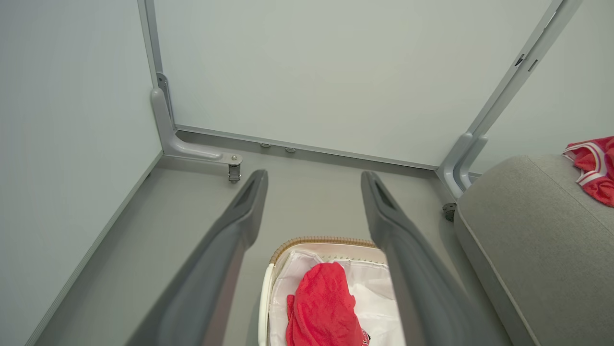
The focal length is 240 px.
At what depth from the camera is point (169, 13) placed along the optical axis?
54.5 centimetres

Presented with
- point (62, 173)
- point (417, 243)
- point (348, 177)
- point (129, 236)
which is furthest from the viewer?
point (348, 177)

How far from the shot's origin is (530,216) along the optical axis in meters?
0.465

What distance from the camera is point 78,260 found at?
373 millimetres

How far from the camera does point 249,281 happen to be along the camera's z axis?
51.1cm

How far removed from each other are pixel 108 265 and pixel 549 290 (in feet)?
2.923

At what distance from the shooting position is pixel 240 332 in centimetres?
43.4

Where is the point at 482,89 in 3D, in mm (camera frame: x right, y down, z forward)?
(533, -279, 691)

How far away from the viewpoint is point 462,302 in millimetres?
58

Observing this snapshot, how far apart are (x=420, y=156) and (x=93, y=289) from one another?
3.264 feet

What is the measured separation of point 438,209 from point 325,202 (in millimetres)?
422

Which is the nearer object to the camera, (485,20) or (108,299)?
(108,299)

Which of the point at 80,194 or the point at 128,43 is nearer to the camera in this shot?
the point at 80,194

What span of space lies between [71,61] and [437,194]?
41.43 inches

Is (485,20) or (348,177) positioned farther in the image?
(348,177)

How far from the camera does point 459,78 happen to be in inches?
26.32

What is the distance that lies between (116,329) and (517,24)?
115.2 cm

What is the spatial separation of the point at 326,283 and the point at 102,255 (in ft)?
1.620

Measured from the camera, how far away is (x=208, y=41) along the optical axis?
58.9 cm

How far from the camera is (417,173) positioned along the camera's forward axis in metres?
0.970

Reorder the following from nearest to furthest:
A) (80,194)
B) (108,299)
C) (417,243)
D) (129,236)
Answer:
(417,243) → (80,194) → (108,299) → (129,236)

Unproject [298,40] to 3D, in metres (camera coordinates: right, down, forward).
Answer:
(-0.029, -0.364, 0.596)

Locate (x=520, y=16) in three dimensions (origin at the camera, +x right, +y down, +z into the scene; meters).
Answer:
(0.550, -0.425, 0.563)
